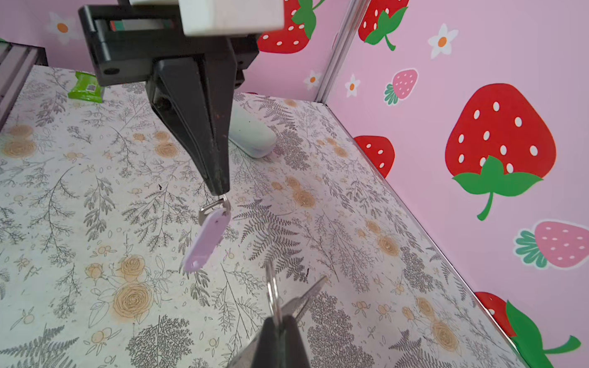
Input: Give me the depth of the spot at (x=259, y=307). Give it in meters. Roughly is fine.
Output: 0.36 meters or so.
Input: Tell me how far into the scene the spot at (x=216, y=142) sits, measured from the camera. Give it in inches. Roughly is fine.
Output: Its depth is about 7 inches.
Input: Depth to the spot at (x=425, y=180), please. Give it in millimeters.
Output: Approximately 627 millimeters.
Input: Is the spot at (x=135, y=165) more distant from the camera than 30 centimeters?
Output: yes
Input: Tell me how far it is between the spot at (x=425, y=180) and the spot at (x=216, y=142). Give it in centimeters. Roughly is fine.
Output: Somewhere around 57 centimeters.
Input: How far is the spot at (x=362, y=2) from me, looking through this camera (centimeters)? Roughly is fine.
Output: Its depth is about 75 centimeters.
